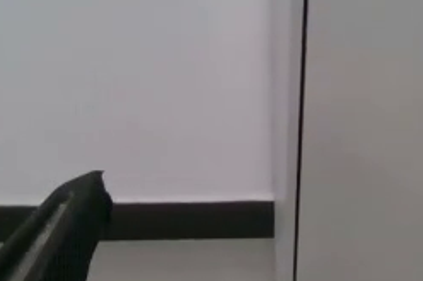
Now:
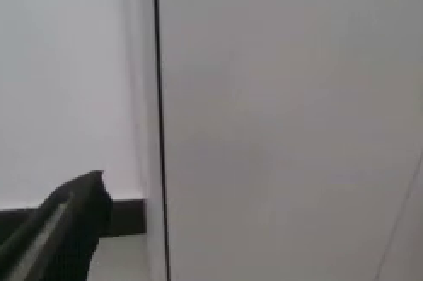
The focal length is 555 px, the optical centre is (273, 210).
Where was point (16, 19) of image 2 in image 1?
[178, 16]
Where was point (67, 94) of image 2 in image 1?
[215, 91]
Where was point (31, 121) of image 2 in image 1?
[181, 116]
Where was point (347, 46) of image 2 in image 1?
out of view
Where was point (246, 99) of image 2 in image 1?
[392, 63]
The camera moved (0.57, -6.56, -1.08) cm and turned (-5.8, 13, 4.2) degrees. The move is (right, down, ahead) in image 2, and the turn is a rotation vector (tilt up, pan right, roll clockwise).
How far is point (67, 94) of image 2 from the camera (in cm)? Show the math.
Same point in image 1: (215, 91)
Lens distortion: small
Corrected for the turn = (215, 91) rotated by (5.8, -13, -4.2) degrees = (67, 32)
Parallax in y = 32 - 94 = -62 px
Pixels from centre = 32 - 210 = -178 px
Depth = (focal length * move down - pixels from centre * move ahead) / parallax = (555 * (-6.56) - (-178) * (-1.08)) / (-62) = (-3640.8 - 192.24) / (-62) = -3833.04 / (-62) = 61.8 cm
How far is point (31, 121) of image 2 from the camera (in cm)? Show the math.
Same point in image 1: (181, 116)
Lens distortion: small
Corrected for the turn = (181, 116) rotated by (5.8, -13, -4.2) degrees = (31, 61)
Parallax in y = 61 - 121 = -60 px
Pixels from centre = 61 - 210 = -149 px
Depth = (focal length * move down - pixels from centre * move ahead) / parallax = (555 * (-6.56) - (-149) * (-1.08)) / (-60) = (-3640.8 - 160.92) / (-60) = -3801.72 / (-60) = 63.4 cm
